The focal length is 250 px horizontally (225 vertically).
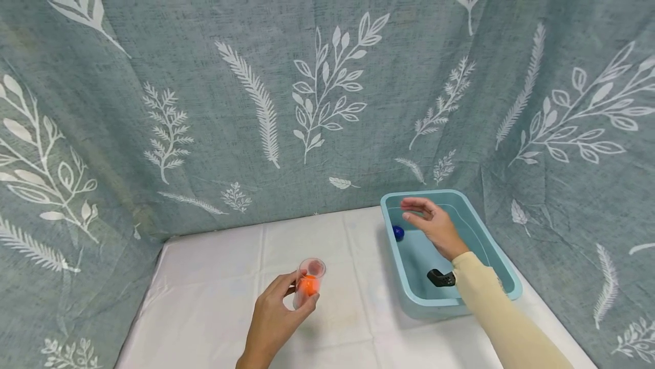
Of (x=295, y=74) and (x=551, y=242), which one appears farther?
(x=551, y=242)

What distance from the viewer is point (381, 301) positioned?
0.640 m

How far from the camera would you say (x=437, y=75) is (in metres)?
0.562

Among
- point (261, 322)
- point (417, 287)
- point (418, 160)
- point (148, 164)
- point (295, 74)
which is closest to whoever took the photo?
point (261, 322)

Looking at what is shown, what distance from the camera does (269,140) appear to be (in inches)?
22.79

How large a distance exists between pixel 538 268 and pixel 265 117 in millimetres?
779

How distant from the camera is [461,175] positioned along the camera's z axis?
2.778 ft

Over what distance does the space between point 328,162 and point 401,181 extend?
0.265 metres

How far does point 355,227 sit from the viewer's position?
2.698ft

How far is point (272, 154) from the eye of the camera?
1.999 feet

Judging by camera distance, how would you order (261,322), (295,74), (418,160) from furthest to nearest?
(418,160) → (295,74) → (261,322)

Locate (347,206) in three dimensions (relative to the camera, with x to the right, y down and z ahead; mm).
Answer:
(28, 86, 851)

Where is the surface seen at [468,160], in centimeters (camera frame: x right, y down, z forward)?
(40.6, -7.9, 79.5)

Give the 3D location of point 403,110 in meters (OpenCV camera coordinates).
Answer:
(0.155, -0.194, 0.609)

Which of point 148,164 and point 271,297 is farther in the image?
point 148,164

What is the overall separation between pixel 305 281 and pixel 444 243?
0.894 feet

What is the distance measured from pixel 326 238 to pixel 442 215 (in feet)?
1.259

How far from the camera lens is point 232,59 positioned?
0.447m

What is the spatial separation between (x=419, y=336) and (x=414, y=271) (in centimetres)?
17.1

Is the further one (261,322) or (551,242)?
(551,242)

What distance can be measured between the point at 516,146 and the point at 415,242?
387mm

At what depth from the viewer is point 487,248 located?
0.581 metres

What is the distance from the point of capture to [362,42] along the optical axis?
1.595ft
